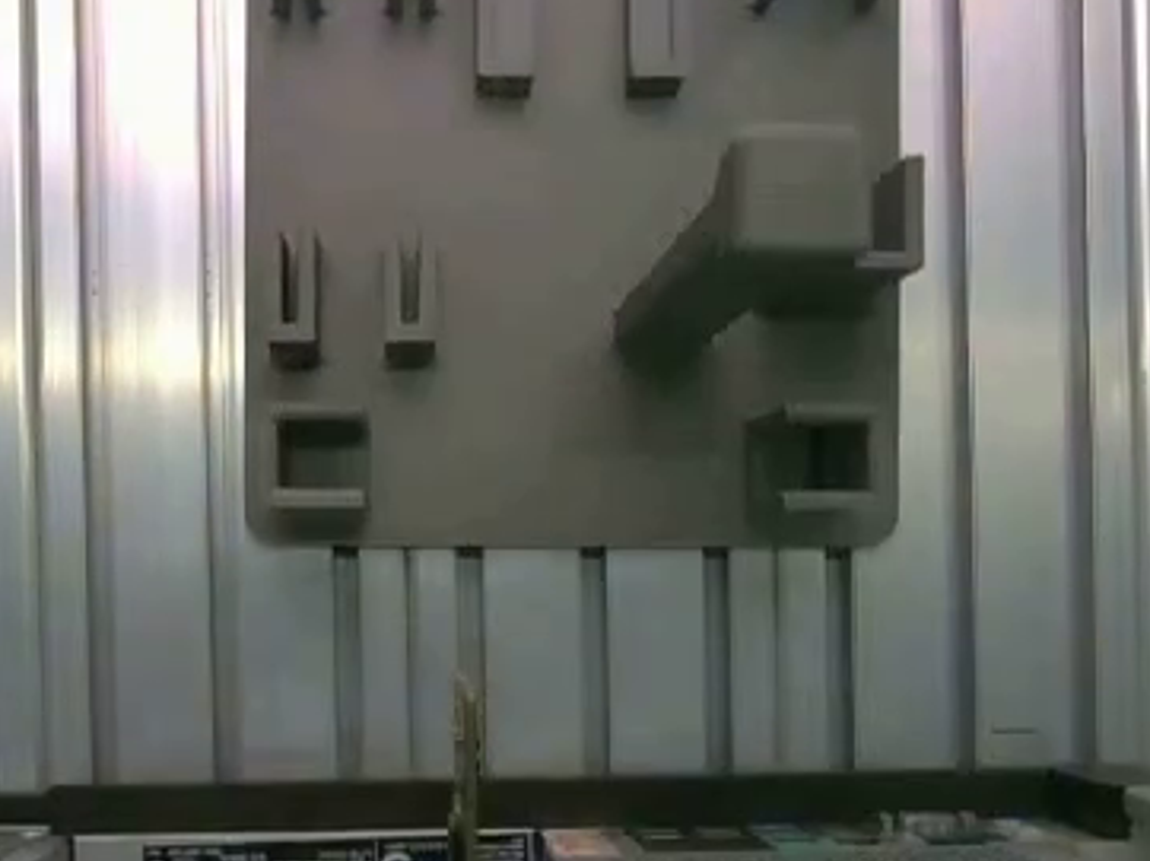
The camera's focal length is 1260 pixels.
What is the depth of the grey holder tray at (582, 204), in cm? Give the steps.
True size ≈ 20.2 cm
Edge pixels: (246, 192), (919, 192)
Size in the image = 919 - 246 = 673 px
Distance from the camera = focal length · true size / size in the image = 1260 · 20.2 / 673 = 37.8 cm
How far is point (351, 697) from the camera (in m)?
0.41
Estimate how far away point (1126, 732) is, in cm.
40.5
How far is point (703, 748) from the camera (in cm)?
40.5
